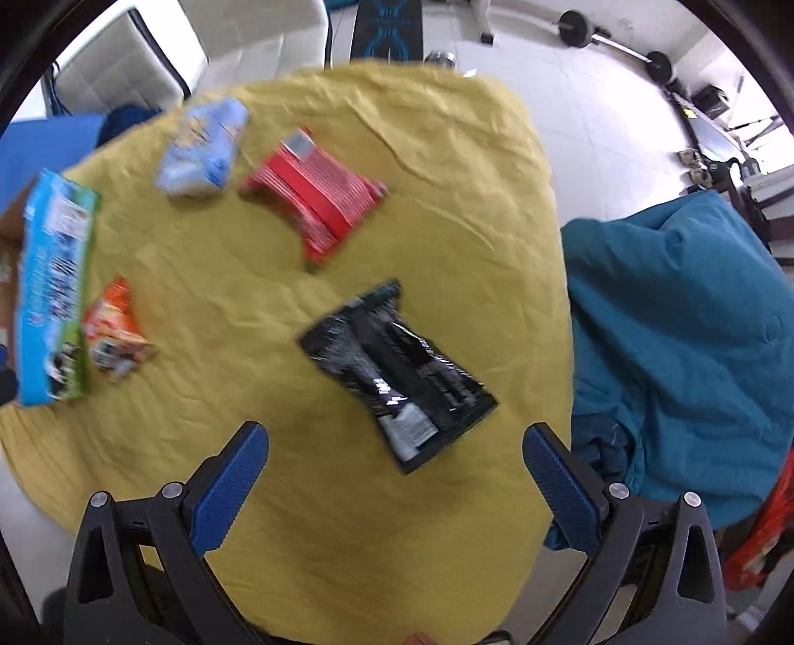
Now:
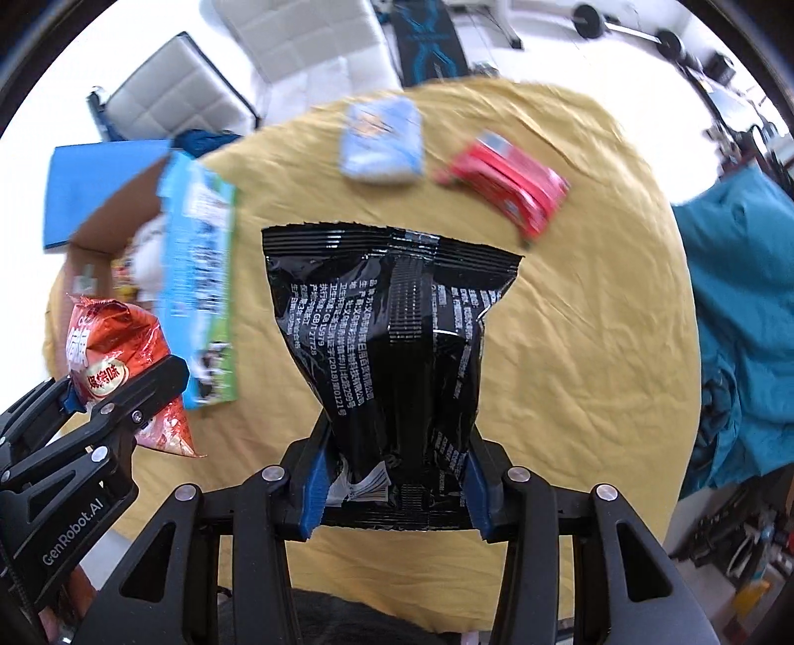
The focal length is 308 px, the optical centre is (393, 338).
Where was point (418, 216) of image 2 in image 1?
[211, 233]
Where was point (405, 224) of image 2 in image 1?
[201, 240]
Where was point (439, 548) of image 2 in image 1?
[241, 560]
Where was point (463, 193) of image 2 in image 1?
[260, 204]
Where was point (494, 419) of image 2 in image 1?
hidden
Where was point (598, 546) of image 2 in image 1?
on the gripper
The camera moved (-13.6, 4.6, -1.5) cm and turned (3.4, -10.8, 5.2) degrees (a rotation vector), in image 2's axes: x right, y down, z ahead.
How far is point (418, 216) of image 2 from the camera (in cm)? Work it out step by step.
Same point in image 1: (211, 233)
Lens distortion: too large to triangulate
Depth ≈ 25.7 cm
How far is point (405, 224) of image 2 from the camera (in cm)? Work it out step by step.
Same point in image 1: (201, 240)
Lens distortion: too large to triangulate
Depth ≈ 26.0 cm
